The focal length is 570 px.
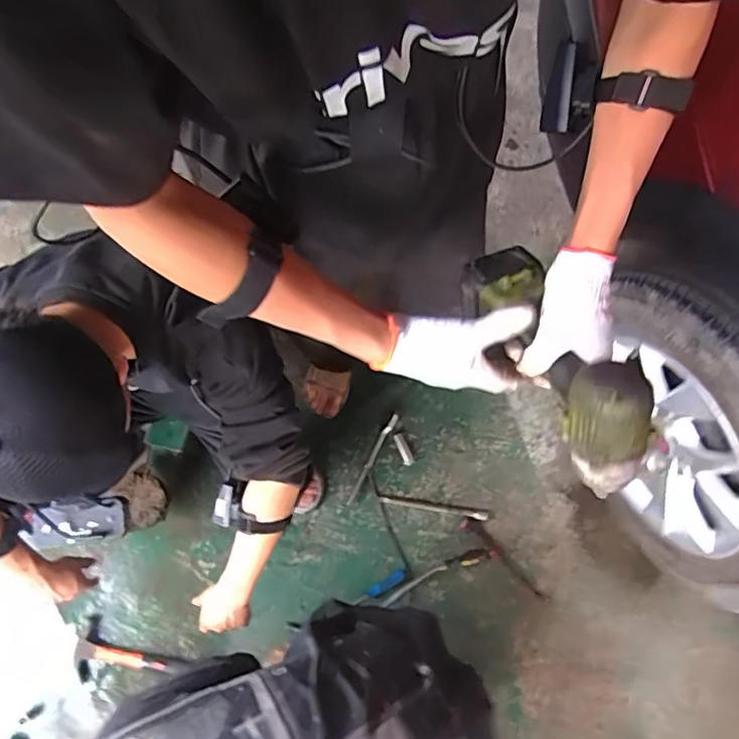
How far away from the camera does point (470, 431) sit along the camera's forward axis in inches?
53.16

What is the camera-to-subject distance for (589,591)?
1246mm

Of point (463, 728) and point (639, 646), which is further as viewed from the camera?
point (639, 646)

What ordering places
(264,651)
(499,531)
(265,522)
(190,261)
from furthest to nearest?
1. (499,531)
2. (264,651)
3. (265,522)
4. (190,261)

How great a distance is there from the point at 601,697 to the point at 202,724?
2.701 ft

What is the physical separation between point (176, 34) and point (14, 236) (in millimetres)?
1488

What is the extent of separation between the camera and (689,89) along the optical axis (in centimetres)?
44.0

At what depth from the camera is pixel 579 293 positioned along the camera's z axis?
480 mm

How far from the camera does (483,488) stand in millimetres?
1323

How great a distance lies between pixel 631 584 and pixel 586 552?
11.0 cm

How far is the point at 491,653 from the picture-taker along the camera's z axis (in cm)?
123.7

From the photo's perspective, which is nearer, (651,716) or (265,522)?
(265,522)

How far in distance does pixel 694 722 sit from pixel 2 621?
152.6 cm

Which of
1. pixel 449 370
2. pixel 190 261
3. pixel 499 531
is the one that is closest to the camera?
pixel 190 261

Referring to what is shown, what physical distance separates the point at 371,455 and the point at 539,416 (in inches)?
16.15

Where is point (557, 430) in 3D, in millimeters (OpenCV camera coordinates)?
(444, 144, 1349)

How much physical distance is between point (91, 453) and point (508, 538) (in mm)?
989

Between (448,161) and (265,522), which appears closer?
(448,161)

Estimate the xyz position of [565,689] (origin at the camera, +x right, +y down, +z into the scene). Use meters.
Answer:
(0.412, 0.672, 1.198)

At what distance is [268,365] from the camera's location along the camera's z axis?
0.81 meters

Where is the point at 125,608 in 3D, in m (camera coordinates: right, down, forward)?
(-0.530, 0.519, 1.238)

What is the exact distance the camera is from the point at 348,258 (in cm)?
65.3

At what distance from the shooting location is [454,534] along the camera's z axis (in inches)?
51.08
